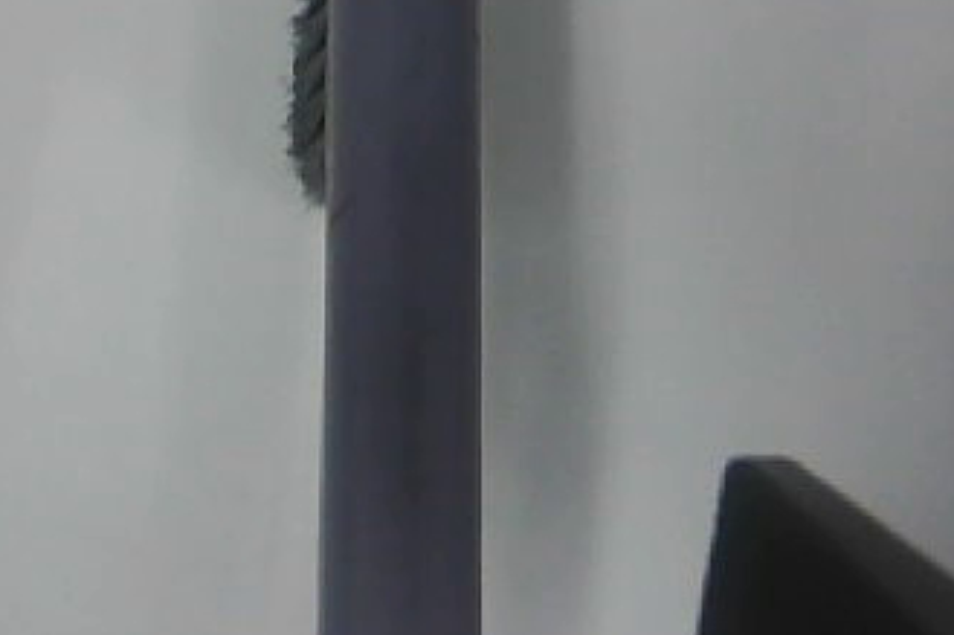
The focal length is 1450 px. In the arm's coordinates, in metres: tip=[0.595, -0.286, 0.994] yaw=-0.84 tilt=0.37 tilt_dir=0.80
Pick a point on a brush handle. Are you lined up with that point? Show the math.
Brush handle: at (398, 416)
Spot straight below the gripper: (313, 367)
Offset right in the image ~ 0.015 m
Offset up in the image ~ -0.008 m
Image right, in the arm's axes = (cos(yaw), sin(yaw)) = (cos(-0.84), sin(-0.84)) = (0.667, -0.745)
Image up, in the arm's axes = (-sin(yaw), cos(yaw)) = (0.745, 0.667)
Move = offset right * image right + offset up * image up = 0.015 * (0.667, -0.745) + (-0.008) * (0.745, 0.667) = (0.004, -0.017) m
New position = tip + move = (0.595, -0.286) + (0.004, -0.017) = (0.599, -0.303) m
Distance to move = sqrt(0.004**2 + (-0.017)**2) = 0.017 m
Lined up (within 0.02 m)? 0.017 < 0.02, so yes
